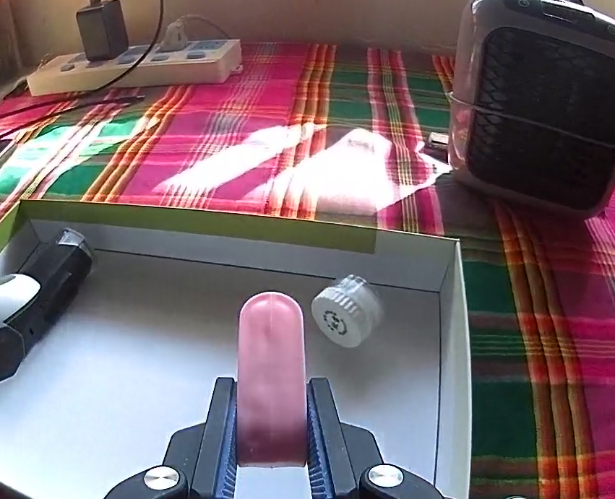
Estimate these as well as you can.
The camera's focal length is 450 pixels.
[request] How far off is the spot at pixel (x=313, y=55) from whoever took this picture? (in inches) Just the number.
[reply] 18.4
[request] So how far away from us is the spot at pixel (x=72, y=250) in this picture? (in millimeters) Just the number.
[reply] 203
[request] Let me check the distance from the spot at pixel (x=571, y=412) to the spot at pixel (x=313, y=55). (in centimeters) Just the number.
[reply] 43.3
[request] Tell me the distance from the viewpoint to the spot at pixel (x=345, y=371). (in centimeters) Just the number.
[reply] 18.1
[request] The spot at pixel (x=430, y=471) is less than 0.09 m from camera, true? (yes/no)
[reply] no
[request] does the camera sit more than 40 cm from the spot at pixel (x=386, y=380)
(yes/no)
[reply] no
